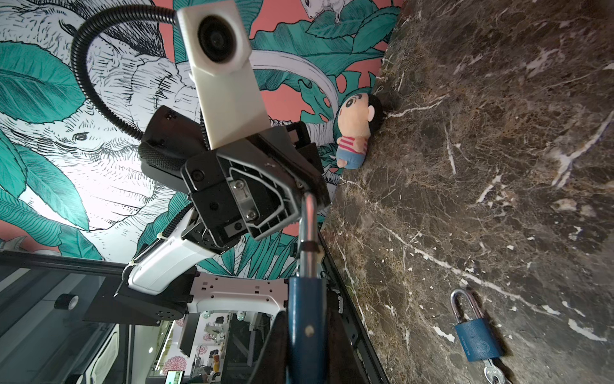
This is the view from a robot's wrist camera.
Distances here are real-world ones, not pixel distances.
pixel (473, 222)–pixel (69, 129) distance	88.6 centimetres
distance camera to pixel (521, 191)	23.9 centimetres
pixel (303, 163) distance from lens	10.8 centimetres
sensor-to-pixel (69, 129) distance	54.9 centimetres
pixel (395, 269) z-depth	39.2 centimetres
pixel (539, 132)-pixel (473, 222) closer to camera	pixel (539, 132)
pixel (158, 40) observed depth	52.0 centimetres
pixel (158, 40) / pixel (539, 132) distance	73.4 centimetres
